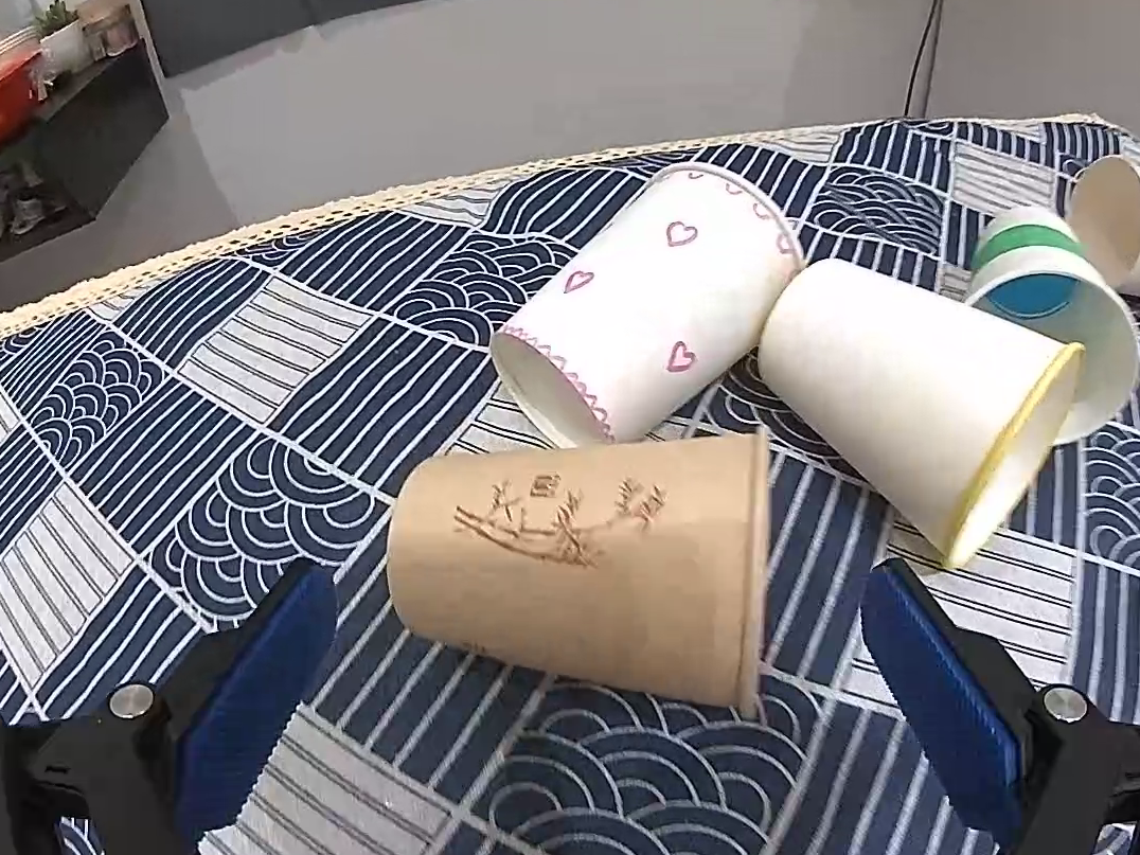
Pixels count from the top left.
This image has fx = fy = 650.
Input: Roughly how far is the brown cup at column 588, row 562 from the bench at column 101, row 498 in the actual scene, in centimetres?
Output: 22 cm
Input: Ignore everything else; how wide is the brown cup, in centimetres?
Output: 5 cm
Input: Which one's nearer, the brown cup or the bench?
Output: the brown cup
